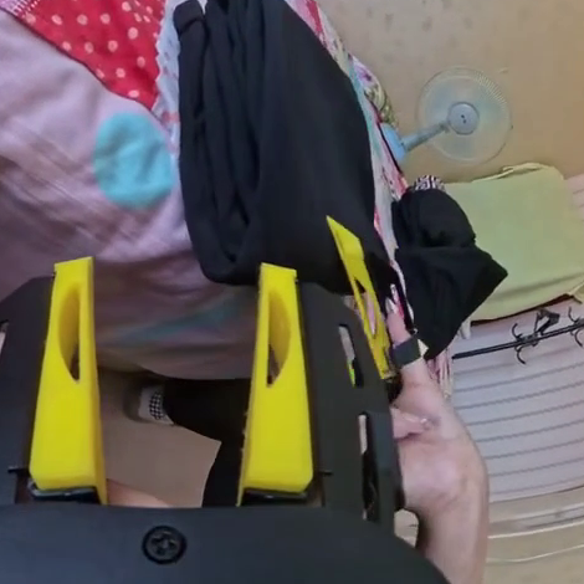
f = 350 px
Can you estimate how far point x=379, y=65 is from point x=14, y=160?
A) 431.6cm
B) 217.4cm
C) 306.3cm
B
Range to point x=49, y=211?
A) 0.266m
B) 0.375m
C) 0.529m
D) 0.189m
D
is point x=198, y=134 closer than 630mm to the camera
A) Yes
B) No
A
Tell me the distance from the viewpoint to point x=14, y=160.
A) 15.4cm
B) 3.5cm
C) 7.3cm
A
